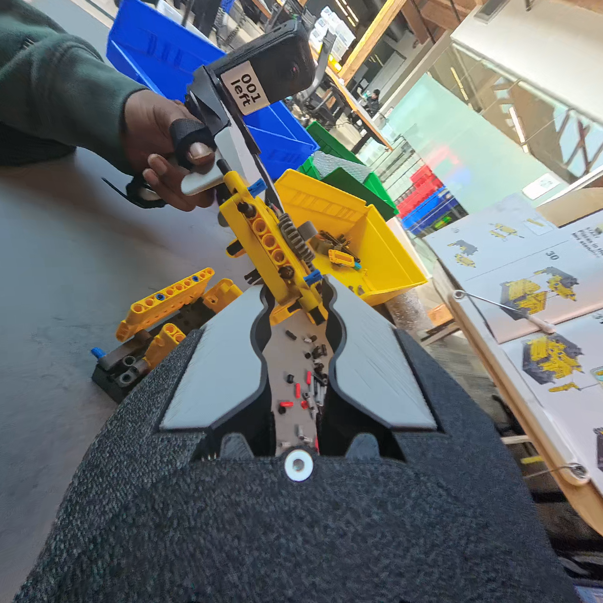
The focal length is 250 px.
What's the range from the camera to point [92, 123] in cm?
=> 21.4 centimeters
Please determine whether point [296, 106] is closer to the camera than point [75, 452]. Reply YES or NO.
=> NO
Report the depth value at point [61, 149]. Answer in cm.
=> 25.2 centimeters
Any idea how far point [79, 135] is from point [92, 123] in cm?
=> 1.9 centimeters
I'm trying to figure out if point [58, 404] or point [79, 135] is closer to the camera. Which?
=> point [58, 404]
